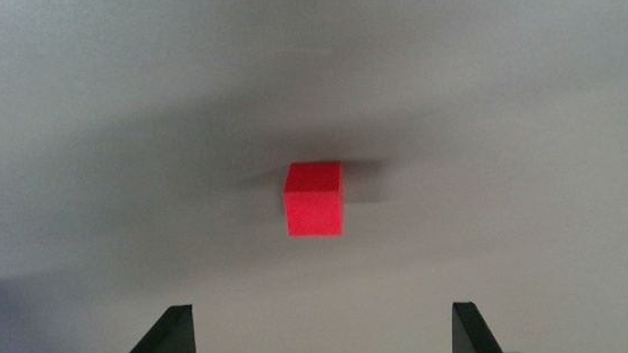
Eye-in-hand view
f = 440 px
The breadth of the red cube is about 37mm.
